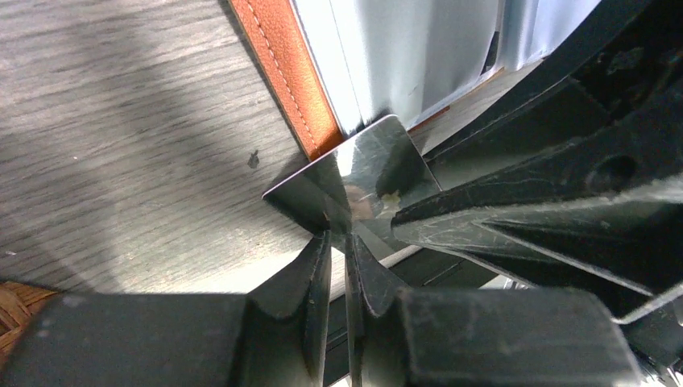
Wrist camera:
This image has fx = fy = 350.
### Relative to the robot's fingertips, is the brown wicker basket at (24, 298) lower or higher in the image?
Lower

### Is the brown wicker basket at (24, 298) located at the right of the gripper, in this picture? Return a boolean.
False

